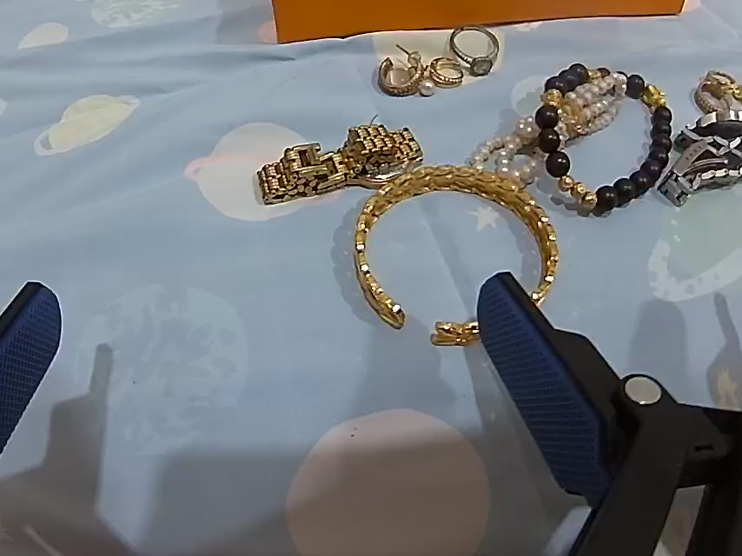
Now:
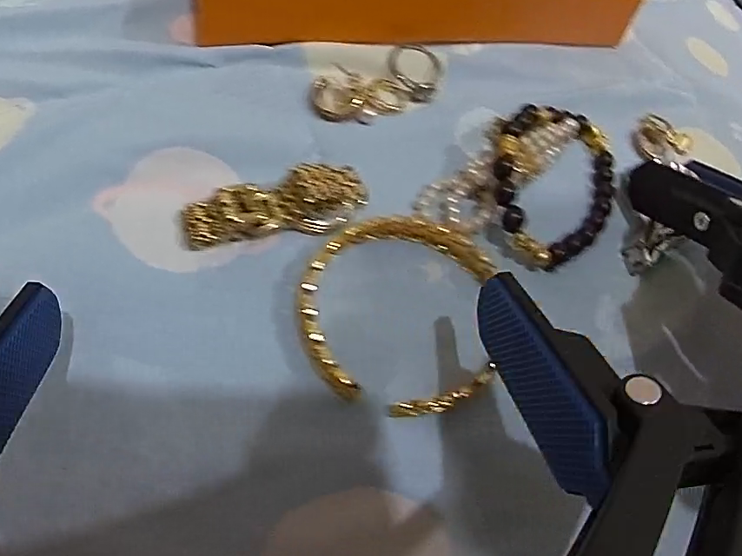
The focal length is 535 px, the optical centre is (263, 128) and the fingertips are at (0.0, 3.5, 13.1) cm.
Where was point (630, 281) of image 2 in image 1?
[688, 224]
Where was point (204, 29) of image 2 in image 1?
[281, 28]
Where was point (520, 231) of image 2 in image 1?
[566, 175]
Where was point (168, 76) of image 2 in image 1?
[253, 69]
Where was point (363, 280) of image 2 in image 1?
[417, 224]
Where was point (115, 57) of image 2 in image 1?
[209, 58]
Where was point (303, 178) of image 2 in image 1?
[361, 136]
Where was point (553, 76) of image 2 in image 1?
[611, 43]
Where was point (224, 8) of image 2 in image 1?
[295, 6]
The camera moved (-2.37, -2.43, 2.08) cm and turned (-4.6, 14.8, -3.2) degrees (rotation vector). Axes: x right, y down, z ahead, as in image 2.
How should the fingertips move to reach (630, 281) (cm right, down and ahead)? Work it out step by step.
In image 1: (688, 224)
Lens distortion: too large to triangulate
Depth ~ 14.1 cm
Right of the camera ~ 12.1 cm
Down from the camera ~ 5.1 cm
From the fingertips = (right, down, depth) - fingertips = (12.1, 5.1, 14.1) - (0.0, 3.5, 13.1) = (12.1, 1.6, 1.0) cm
Between the fingers? no
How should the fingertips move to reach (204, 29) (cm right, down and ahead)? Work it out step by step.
In image 1: (281, 28)
Lens distortion: small
With the camera's turn undone = (281, 28) rotated by (4.6, -14.8, 3.2) degrees = (147, -23)
Shift in x = 147 - 204 = -57 px
Pixels from centre = 147 - 263 = -116 px
Depth = (focal length * move right - pixels from centre * move ahead) / shift = (535 * (-2.37) - (-116) * 2.08) / (-57) = (-1267.95 - (-241.28)) / (-57) = -1026.67 / (-57) = 18.0 cm
Right of the camera = (x - centre x) * depth / focal length = (204 - 263) * 18.0 / 535 = -2.0 cm
Down from the camera = (y - centre y) * depth / focal length = (29 - 128) * 18.0 / 535 = -3.3 cm
From the fingertips = (right, down, depth) - fingertips = (-2.0, -3.3, 18.0) - (0.0, 3.5, 13.1) = (-2.0, -6.8, 4.9) cm
Between the fingers? no
